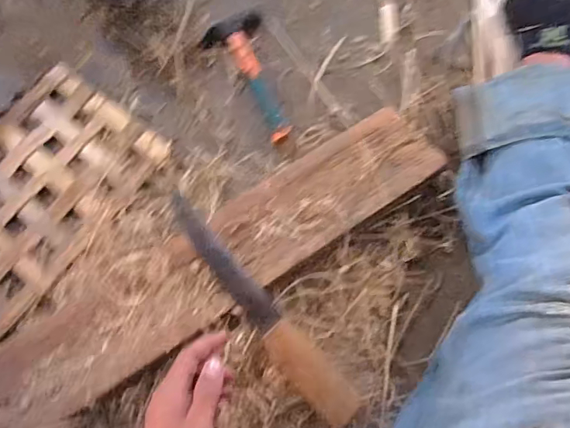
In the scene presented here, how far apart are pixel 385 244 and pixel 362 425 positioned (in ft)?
0.71

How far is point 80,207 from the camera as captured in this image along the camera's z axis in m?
0.62

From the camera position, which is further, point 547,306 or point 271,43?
point 271,43

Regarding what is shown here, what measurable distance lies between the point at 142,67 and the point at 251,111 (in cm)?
17.7

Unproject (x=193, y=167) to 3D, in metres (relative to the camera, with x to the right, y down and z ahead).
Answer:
(-0.125, -0.065, 0.637)

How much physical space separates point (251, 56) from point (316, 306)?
0.37m

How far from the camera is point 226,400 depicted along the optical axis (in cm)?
56.3

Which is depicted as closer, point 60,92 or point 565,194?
point 565,194

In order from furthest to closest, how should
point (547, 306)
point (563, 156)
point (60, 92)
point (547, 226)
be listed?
point (60, 92) → point (563, 156) → point (547, 226) → point (547, 306)

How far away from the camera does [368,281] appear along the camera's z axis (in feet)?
1.96

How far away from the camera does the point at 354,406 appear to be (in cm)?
54.6

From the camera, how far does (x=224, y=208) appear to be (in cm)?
58.7

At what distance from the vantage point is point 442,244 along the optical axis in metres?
0.62

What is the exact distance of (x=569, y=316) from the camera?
42.5 centimetres

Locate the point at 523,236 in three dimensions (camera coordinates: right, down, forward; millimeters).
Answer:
(246, 22, 498)

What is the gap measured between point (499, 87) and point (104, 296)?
56.2 centimetres

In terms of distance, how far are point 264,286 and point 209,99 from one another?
28.7 cm

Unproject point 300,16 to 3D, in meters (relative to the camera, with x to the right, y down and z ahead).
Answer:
(0.023, -0.305, 0.714)

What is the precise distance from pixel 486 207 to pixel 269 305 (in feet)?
0.90

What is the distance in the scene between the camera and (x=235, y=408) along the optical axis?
1.851 ft

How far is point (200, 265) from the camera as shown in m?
0.56

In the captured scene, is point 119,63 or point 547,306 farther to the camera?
point 119,63

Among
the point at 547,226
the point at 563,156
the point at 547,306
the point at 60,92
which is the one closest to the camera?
the point at 547,306
